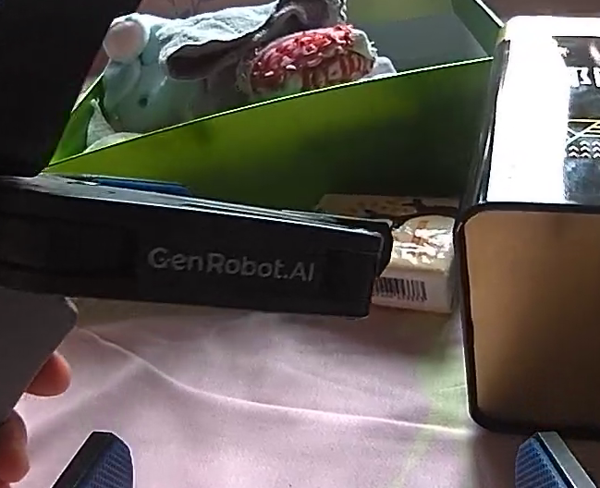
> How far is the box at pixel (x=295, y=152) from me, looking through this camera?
28.0 cm
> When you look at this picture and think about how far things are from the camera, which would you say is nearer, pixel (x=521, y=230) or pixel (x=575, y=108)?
pixel (x=521, y=230)
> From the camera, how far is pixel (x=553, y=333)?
14.3 cm
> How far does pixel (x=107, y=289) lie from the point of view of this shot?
10.3 cm
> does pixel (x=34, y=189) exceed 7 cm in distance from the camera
yes
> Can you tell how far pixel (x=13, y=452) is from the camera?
13.5 cm
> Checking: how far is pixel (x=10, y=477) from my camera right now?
13.5 cm
